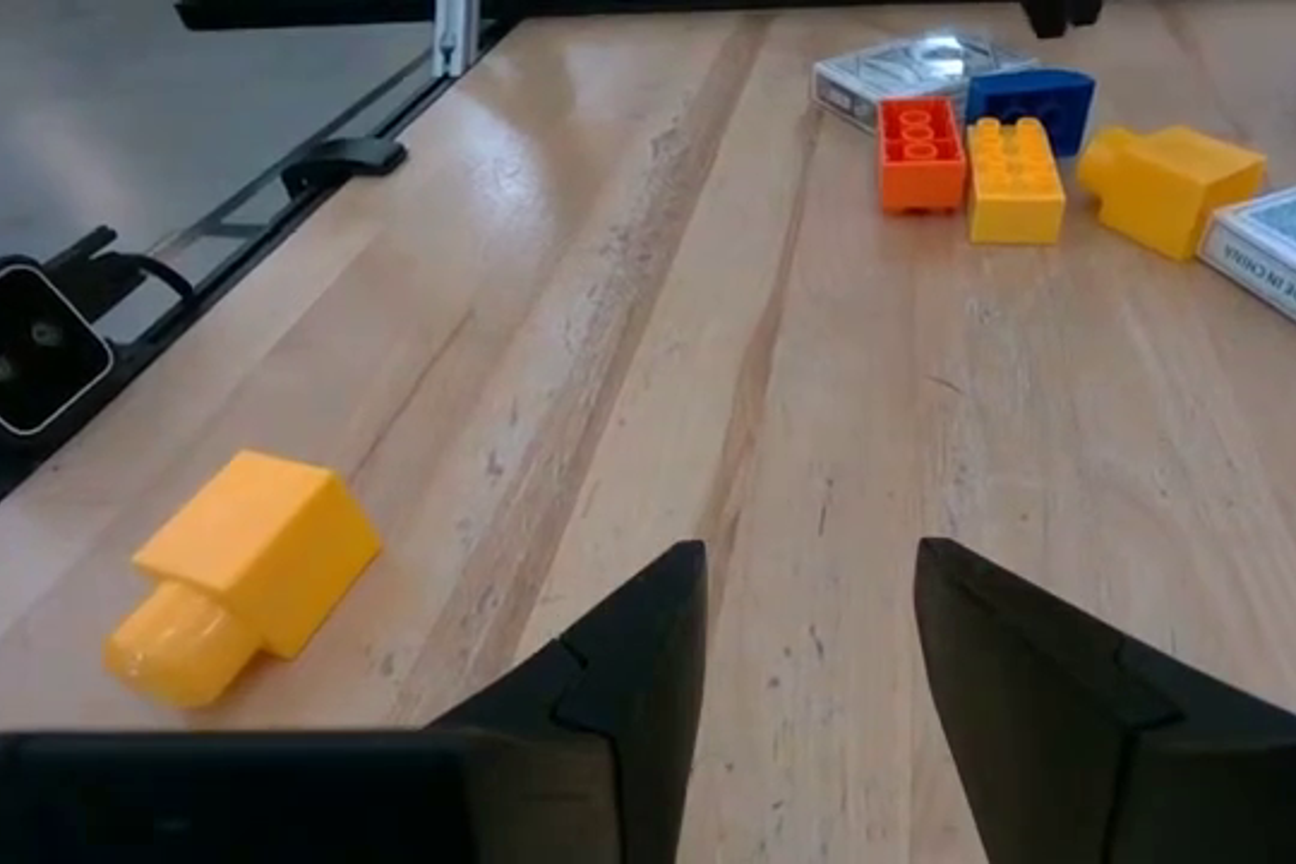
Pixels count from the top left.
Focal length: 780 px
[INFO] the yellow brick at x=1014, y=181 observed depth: 29.1 centimetres
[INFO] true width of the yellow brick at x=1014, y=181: 3.1 centimetres
